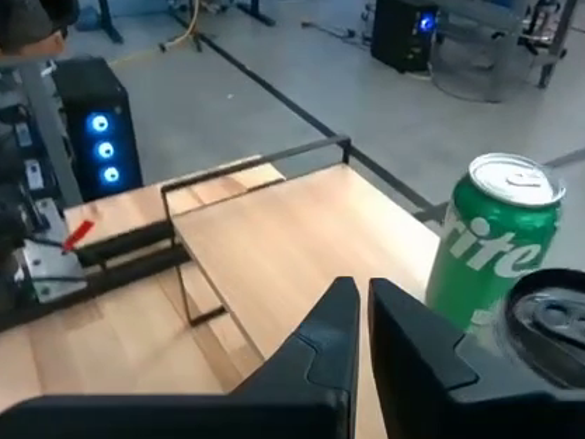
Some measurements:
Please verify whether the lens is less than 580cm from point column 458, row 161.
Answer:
Yes
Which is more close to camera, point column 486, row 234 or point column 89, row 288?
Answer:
point column 486, row 234
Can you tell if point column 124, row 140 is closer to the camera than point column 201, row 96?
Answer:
Yes
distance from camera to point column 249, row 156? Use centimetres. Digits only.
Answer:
237
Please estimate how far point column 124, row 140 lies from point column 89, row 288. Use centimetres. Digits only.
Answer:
149
